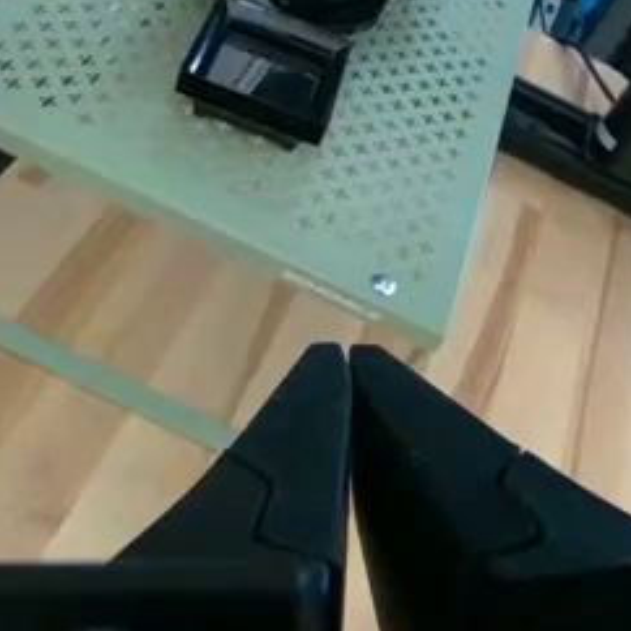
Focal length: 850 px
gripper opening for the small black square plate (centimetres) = 6.2
